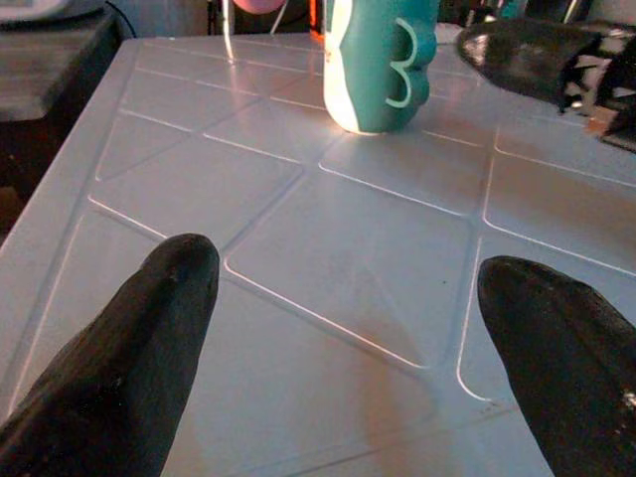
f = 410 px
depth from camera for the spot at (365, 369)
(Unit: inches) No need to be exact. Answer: 5
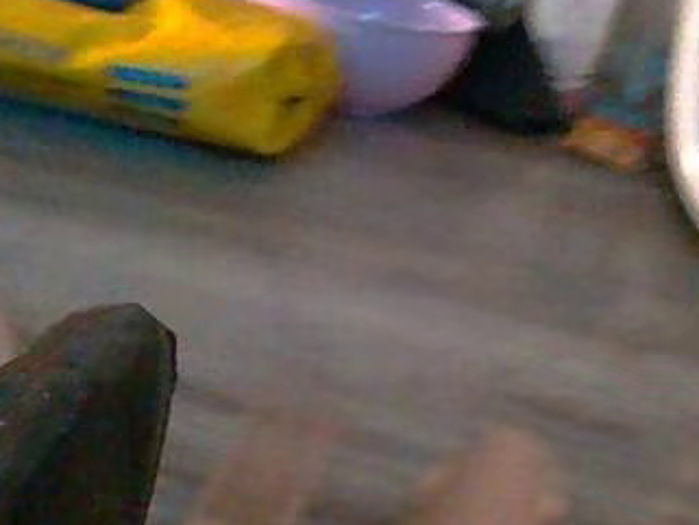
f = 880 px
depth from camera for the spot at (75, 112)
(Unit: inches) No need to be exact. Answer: 16
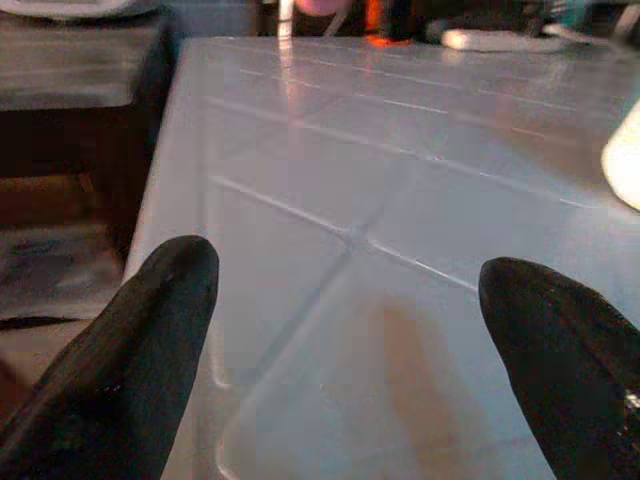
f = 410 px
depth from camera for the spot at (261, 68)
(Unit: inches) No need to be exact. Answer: 17
